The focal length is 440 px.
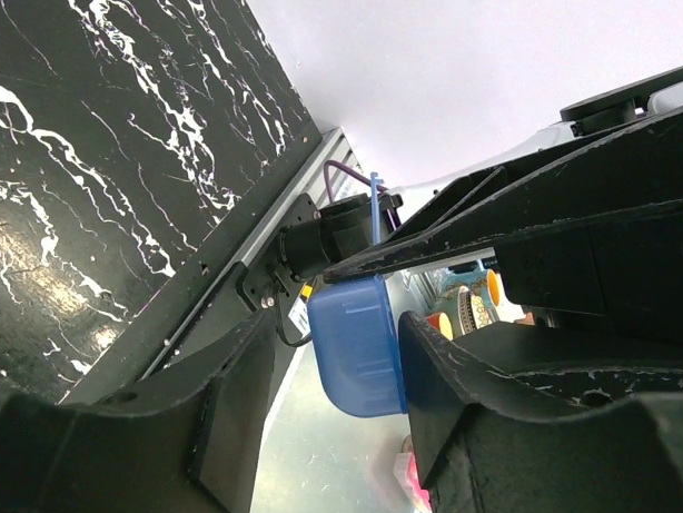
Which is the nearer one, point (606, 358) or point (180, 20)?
point (606, 358)

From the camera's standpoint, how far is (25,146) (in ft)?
0.953

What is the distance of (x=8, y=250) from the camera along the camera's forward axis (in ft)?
0.874

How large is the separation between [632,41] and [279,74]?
0.474 m

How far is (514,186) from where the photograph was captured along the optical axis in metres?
0.126

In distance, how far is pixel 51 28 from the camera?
329mm

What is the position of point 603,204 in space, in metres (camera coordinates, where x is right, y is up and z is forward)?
(0.069, 0.014, 0.113)

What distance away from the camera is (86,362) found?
0.950ft

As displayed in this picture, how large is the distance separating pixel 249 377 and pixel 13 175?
271 mm

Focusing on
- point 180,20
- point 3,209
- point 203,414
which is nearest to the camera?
point 203,414

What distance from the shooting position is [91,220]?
1.045 feet

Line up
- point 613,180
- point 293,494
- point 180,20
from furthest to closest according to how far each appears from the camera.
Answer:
1. point 180,20
2. point 293,494
3. point 613,180

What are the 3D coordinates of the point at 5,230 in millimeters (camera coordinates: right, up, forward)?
(-210, 16, 267)

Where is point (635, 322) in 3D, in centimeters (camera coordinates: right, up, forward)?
(8.3, -1.9, 12.1)

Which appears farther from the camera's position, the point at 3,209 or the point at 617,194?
the point at 3,209

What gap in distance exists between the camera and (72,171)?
31.5 centimetres

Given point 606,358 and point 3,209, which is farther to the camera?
point 3,209

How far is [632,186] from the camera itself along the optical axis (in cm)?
10.8

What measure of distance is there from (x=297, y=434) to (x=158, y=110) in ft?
1.145

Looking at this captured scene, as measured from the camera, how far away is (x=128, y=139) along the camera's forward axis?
36.5cm

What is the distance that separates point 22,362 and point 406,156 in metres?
0.626

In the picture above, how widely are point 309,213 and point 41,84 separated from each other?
1.058 feet

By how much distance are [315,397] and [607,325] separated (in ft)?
1.341
